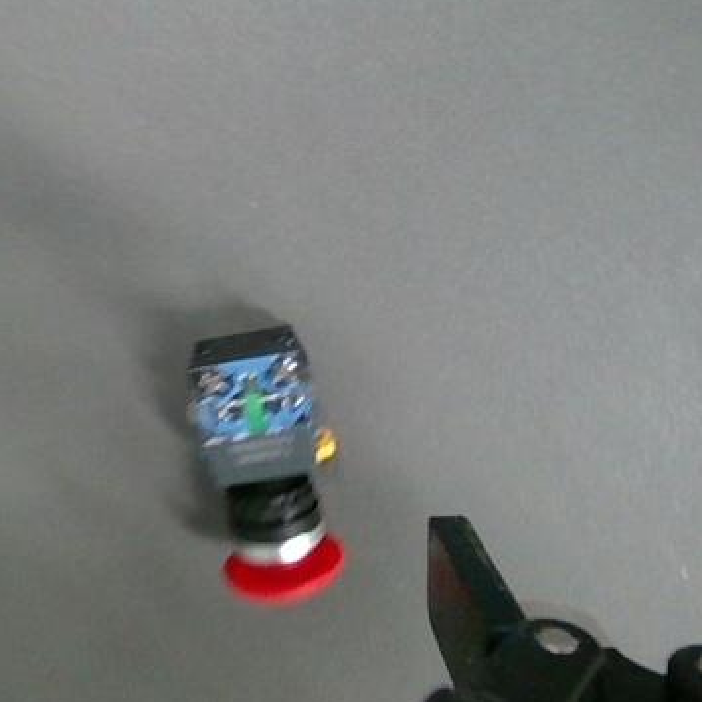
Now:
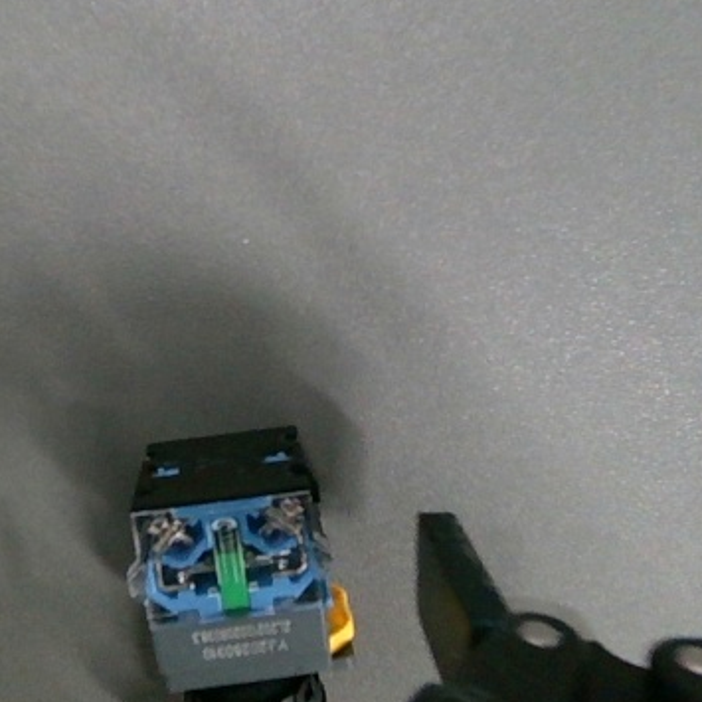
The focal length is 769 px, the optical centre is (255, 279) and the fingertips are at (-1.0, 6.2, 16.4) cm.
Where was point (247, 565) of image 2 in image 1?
[263, 401]
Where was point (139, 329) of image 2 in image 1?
[185, 260]
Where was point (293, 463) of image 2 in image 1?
[292, 342]
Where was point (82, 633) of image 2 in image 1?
[153, 475]
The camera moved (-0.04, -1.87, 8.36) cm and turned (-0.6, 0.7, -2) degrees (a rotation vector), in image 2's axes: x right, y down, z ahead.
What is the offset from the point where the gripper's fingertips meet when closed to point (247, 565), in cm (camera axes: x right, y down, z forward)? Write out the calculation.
In image 1: (263, 401)
Lens distortion: small
Corrected for the turn = (263, 401) rotated by (0.6, -0.7, 2) degrees = (249, 393)
Parallax in y = 393 - 565 = -172 px
Pixels from centre = 393 - 279 = 114 px
Depth = (focal length × move down - pixels from centre × move ahead) / parallax = (769 × (-1.87) - 114 × 8.36) / (-172) = (-1438.03 - 953.04) / (-172) = -2391.07 / (-172) = 13.9 cm
Right of the camera = (x - centre x) × depth / focal length = (247 - 255) × 13.9 / 769 = -0.1 cm
Down from the camera = (y - centre y) × depth / focal length = (565 - 279) × 13.9 / 769 = 5.2 cm
From the fingertips = (right, down, depth) - fingertips = (-0.1, 5.2, 13.9) - (-1.0, 6.2, 16.4) = (0.9, -1.0, -2.5) cm
Between the fingers? maybe
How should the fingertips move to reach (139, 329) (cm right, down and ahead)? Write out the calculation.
In image 1: (185, 260)
Lens distortion: small
Corrected for the turn = (185, 260) rotated by (0.6, -0.7, 2) degrees = (176, 249)
Parallax in y = 249 - 329 = -80 px
Pixels from centre = 249 - 279 = -30 px
Depth = (focal length × move down - pixels from centre × move ahead) / parallax = (769 × (-1.87) - (-30) × 8.36) / (-80) = (-1438.03 - (-250.8)) / (-80) = -1187.23 / (-80) = 14.8 cm
Right of the camera = (x - centre x) × depth / focal length = (139 - 255) × 14.8 / 769 = -2.2 cm
Down from the camera = (y - centre y) × depth / focal length = (329 - 279) × 14.8 / 769 = 1.0 cm
From the fingertips = (right, down, depth) - fingertips = (-2.2, 1.0, 14.8) - (-1.0, 6.2, 16.4) = (-1.2, -5.2, -1.6) cm
Between the fingers? no
